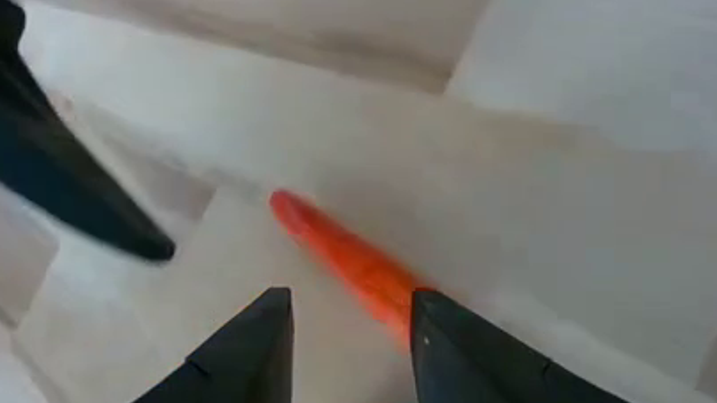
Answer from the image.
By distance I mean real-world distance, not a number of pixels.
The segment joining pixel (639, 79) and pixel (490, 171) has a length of 0.032 m.
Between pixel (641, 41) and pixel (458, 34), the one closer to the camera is pixel (641, 41).
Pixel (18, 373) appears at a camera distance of 0.187 m.
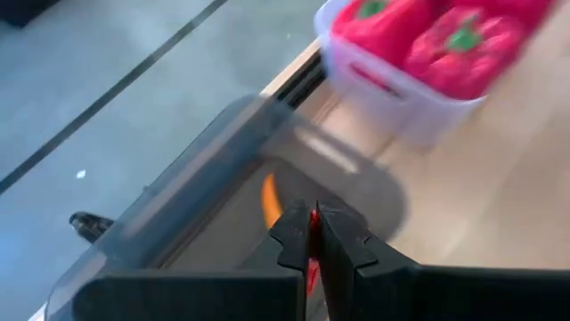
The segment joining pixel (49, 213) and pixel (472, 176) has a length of 1.627 m.
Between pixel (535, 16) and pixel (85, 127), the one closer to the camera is pixel (535, 16).
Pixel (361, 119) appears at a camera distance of 0.274 m.
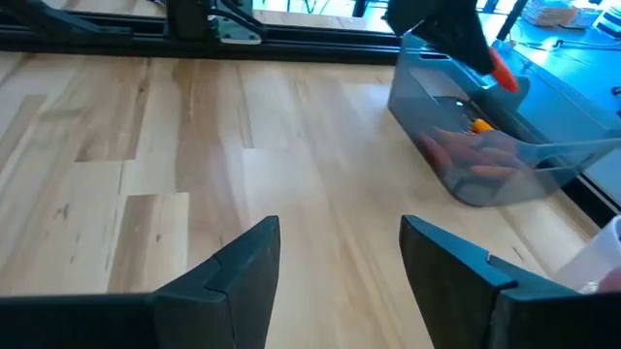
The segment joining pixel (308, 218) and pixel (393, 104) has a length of 0.195 m.
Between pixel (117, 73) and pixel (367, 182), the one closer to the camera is pixel (367, 182).
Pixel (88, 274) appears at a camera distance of 0.190 m.
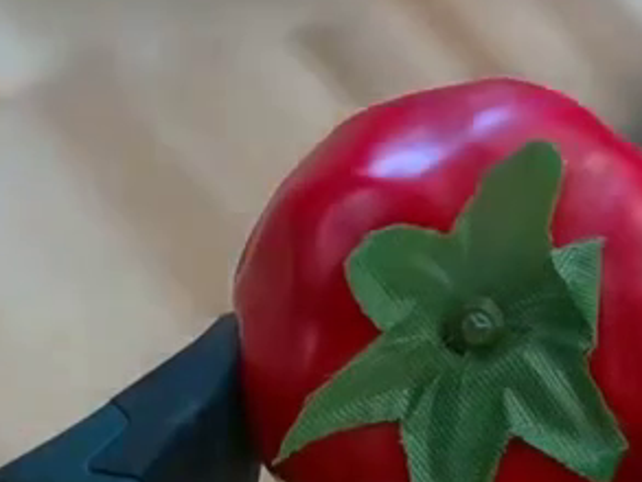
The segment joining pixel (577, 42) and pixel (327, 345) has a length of 0.234 m.
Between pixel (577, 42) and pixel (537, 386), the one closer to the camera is pixel (537, 386).
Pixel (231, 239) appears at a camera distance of 0.261 m.
